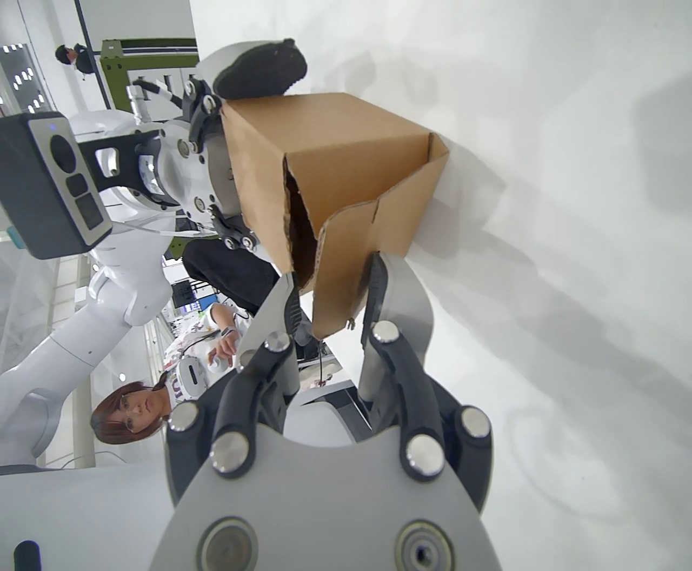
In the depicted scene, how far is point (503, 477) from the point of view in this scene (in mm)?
171

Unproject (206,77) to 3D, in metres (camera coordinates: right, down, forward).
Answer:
(-0.065, -0.098, 0.122)

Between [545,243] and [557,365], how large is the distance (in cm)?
6.1

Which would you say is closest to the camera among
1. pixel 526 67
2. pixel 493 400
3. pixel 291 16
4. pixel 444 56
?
pixel 526 67

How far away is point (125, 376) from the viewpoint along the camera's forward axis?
4833mm

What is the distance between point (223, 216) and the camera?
0.18 meters

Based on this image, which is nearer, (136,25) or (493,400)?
(493,400)

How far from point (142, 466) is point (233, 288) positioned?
47.7 centimetres

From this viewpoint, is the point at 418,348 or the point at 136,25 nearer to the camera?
the point at 418,348

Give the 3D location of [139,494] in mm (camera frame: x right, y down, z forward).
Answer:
(-259, 291, 307)

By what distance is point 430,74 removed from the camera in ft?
0.39

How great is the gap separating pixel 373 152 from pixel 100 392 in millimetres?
6511

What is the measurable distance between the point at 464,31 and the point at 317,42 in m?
0.12

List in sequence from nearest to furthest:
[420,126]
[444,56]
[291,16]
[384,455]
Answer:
[384,455] → [444,56] → [420,126] → [291,16]

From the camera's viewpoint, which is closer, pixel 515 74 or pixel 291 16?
pixel 515 74

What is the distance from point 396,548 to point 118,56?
985 mm

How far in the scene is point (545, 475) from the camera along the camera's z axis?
0.14 m

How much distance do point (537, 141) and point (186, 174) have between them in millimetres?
200

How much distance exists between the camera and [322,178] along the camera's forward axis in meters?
0.11

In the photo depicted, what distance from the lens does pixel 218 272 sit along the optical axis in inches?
29.74

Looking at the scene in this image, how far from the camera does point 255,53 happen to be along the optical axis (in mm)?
116

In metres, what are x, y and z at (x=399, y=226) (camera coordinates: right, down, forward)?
(0.032, -0.024, 0.132)

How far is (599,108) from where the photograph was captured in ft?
0.24
